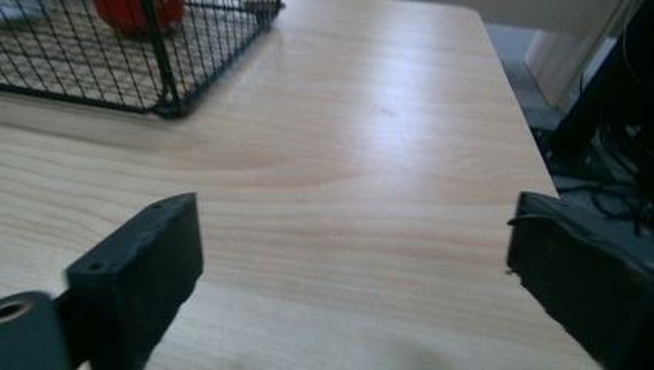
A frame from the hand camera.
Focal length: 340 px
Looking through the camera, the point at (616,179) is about 1.270 m away.
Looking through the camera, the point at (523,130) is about 0.225 m away.
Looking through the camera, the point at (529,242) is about 0.080 m away.
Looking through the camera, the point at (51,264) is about 0.136 m away.
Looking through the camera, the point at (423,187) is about 0.180 m away.
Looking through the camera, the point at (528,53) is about 1.992 m away.
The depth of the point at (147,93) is 0.233 m.
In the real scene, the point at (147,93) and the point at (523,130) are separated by 0.260 m, point to point.
